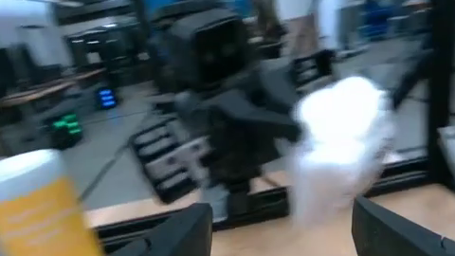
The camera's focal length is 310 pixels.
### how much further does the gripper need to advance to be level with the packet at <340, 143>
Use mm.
About 44 mm.

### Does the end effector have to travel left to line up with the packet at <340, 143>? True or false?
false

